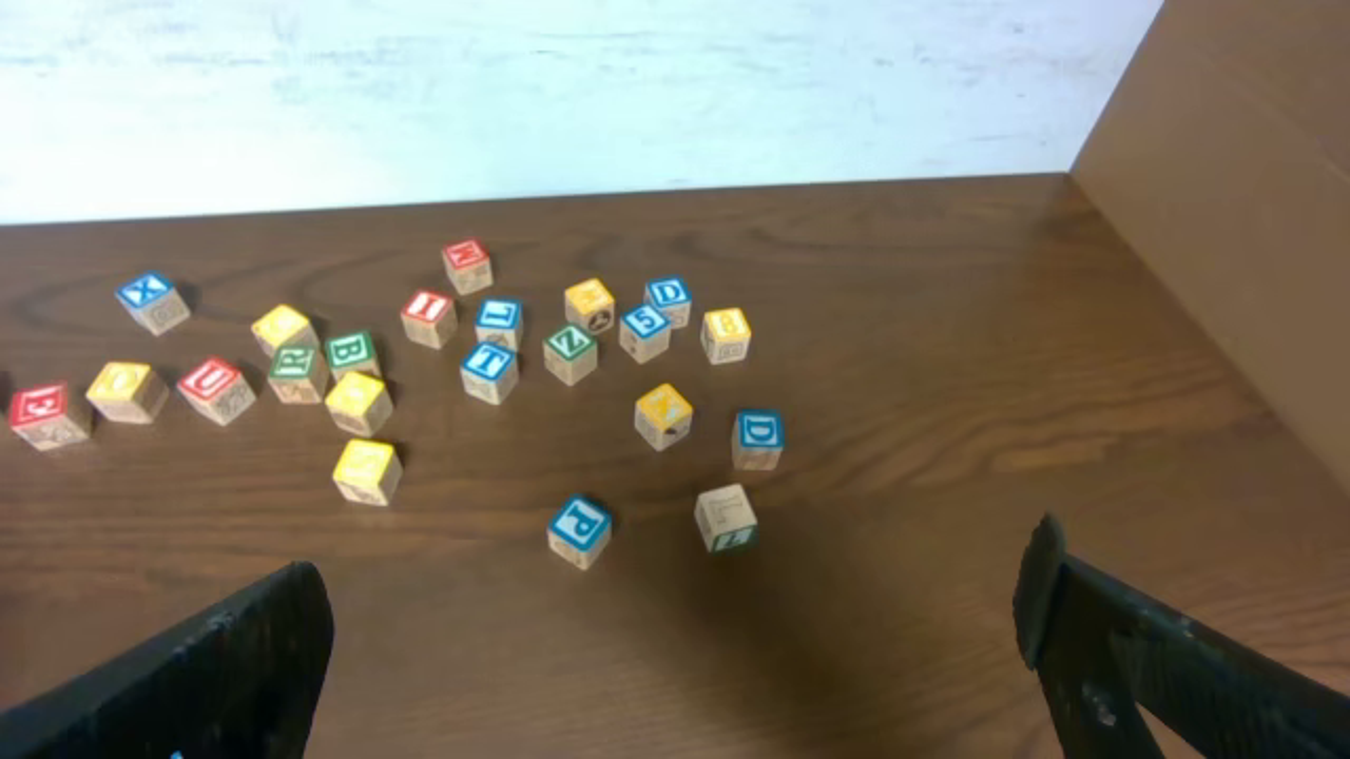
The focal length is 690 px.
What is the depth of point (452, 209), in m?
0.637
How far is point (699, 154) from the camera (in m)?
0.654
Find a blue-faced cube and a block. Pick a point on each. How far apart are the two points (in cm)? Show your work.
Blue-faced cube: pixel (490, 370), depth ≈ 48.9 cm
Block: pixel (152, 302), depth ≈ 50.4 cm
Difference across the image ≈ 26.1 cm
Depth difference = 50.4 − 48.9 = 1.5 cm
Straight-line distance = √(difference across the image² + depth difference²) = √(26.1² + 1.5²) = 26.1 cm
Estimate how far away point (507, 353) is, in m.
0.500
